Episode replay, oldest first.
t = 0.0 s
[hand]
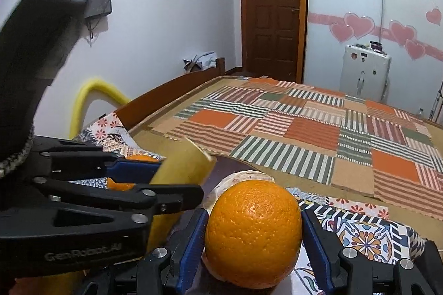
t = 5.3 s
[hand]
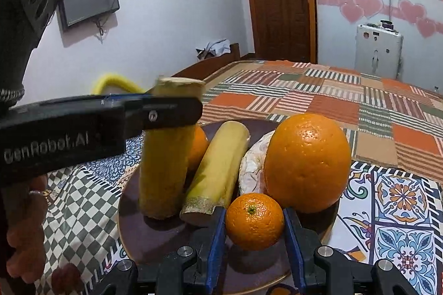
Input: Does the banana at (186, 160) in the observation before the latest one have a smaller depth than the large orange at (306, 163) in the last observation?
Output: no
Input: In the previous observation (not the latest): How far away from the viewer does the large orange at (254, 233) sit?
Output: about 0.090 meters
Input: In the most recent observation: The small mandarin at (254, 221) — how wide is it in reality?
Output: about 0.031 meters
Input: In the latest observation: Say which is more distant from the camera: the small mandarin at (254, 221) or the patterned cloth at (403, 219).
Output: the patterned cloth
